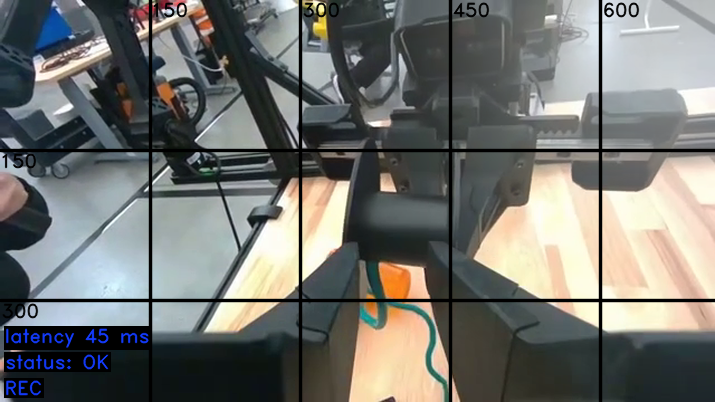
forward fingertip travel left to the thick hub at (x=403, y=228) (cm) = 2
